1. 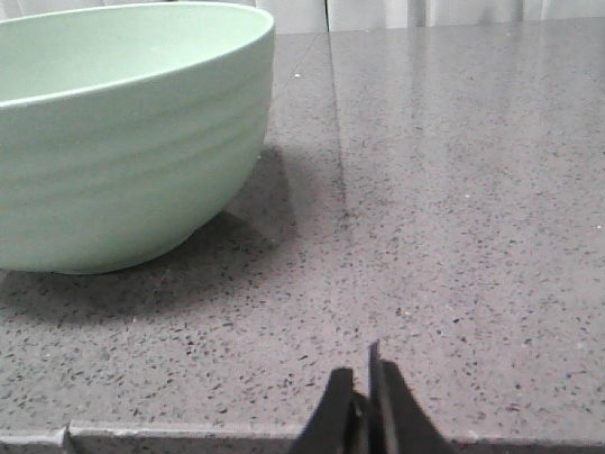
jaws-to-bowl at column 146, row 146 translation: left 3.1 inches, up 1.5 inches, forward 4.0 inches
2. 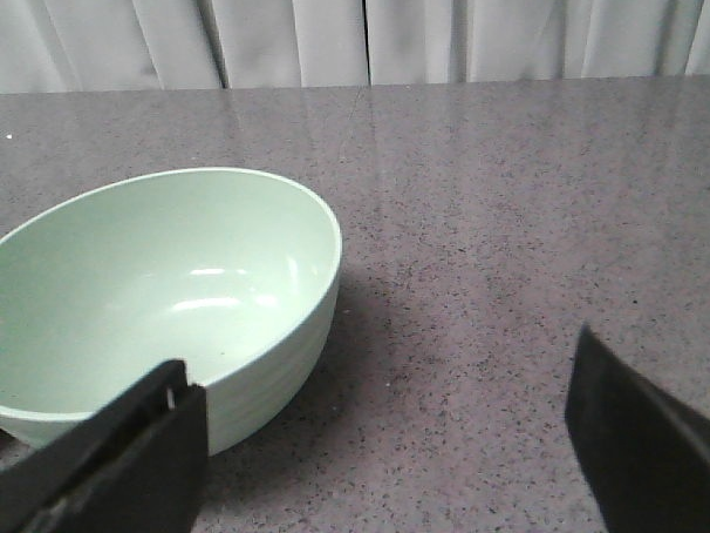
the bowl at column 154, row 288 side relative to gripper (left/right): left
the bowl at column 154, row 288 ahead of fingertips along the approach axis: 10.0 inches
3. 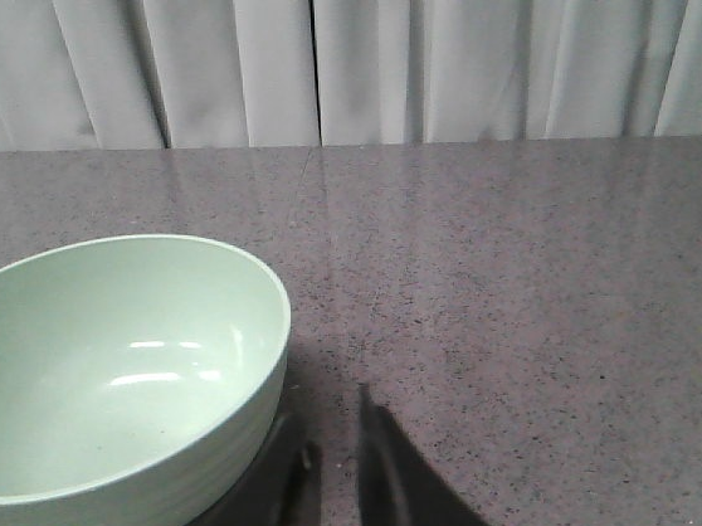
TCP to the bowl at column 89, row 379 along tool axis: 9.7 inches
